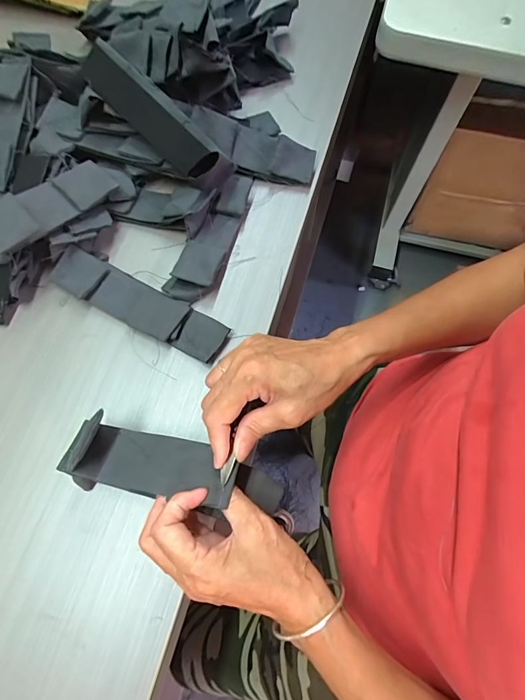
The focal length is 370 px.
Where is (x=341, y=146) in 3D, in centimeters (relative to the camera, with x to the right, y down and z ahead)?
(23.5, -60.3, 110.5)

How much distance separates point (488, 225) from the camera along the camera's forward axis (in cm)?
108.8

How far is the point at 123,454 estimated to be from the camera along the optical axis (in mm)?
312

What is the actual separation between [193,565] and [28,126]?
479 millimetres

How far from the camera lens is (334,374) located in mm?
274

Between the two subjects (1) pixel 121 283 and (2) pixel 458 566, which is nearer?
(2) pixel 458 566

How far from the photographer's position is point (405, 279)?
126.7cm

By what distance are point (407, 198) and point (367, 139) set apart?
28.8 cm

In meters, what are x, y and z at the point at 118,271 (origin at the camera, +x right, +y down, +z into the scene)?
(-0.158, -0.086, 0.409)

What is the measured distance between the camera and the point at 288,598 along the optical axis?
24.1 centimetres

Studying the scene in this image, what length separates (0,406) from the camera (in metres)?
0.399

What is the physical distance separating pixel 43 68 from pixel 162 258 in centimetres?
26.1

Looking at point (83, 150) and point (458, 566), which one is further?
point (83, 150)

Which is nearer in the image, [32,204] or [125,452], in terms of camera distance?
[125,452]

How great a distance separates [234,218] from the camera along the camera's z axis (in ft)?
1.405

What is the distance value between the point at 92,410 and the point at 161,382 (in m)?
0.073

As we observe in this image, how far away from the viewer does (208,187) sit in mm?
417

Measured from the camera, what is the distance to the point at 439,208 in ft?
3.501

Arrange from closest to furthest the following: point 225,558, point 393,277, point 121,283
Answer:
point 225,558 → point 121,283 → point 393,277

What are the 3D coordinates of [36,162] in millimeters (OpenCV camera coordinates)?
(-242, -202, 401)

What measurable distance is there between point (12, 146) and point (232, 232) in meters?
0.256

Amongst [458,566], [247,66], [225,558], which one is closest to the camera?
[458,566]

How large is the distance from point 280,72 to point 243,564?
57.0cm
